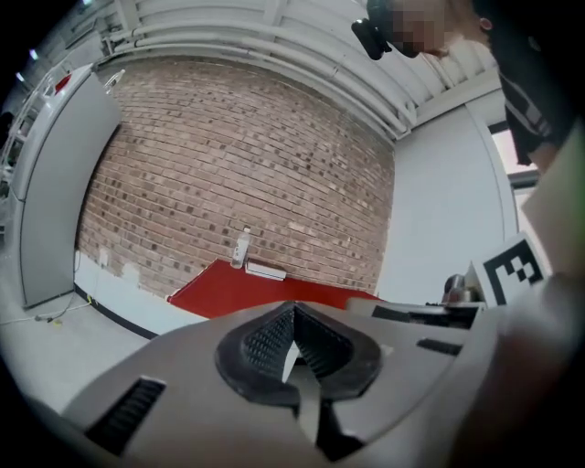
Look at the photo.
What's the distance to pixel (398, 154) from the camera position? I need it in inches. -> 52.4 inches
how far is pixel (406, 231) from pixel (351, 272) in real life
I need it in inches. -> 27.1 inches
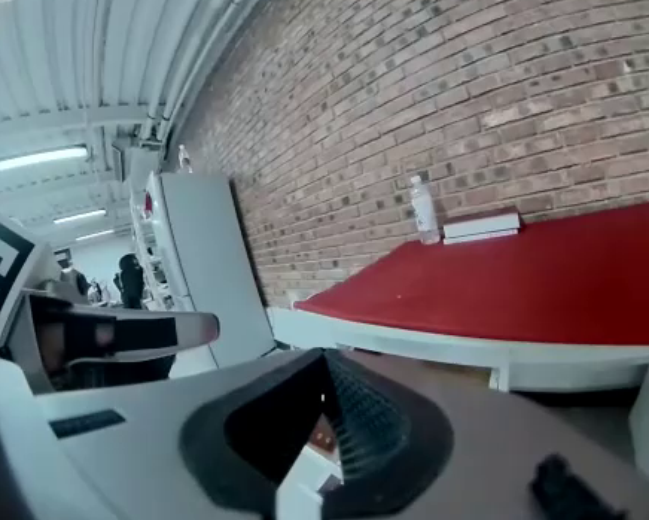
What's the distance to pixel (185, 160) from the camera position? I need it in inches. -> 53.9 inches
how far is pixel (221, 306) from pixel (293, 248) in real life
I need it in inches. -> 26.7 inches
